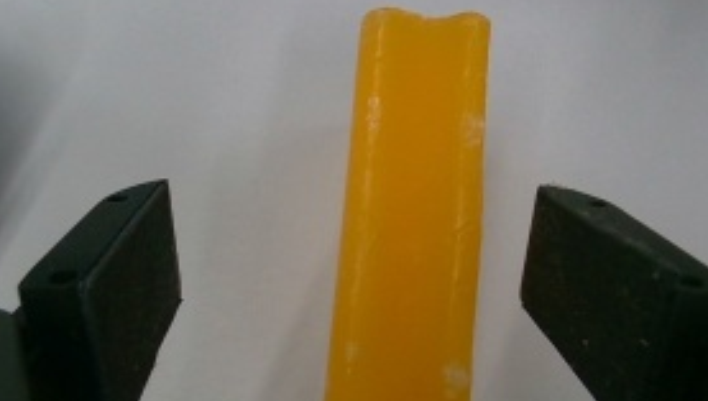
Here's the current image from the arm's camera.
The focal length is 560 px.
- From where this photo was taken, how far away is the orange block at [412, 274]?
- Approximately 112 millimetres.
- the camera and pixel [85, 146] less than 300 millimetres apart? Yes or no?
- Yes.
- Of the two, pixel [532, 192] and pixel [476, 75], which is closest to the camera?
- Pixel [476, 75].
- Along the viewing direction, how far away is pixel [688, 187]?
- Approximately 189 millimetres.
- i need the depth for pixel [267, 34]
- Approximately 199 millimetres.
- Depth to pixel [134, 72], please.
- Approximately 195 millimetres.
